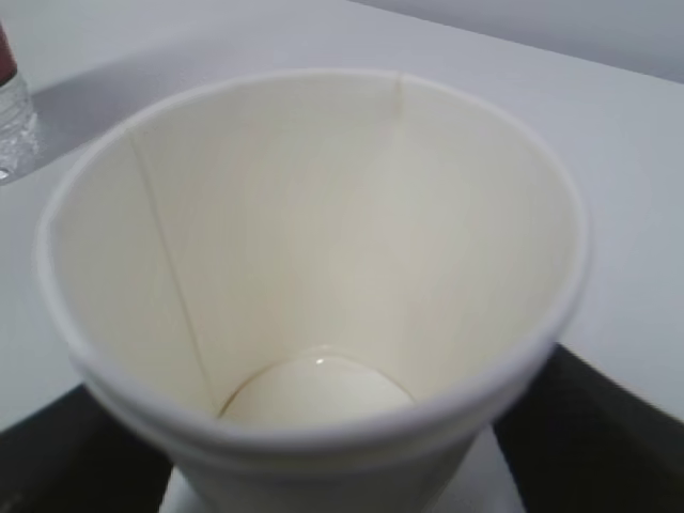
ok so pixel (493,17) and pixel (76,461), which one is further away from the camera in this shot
Pixel (493,17)

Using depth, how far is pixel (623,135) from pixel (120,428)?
0.260 metres

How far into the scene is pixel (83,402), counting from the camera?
0.083 metres

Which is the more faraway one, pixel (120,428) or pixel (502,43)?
Pixel (502,43)

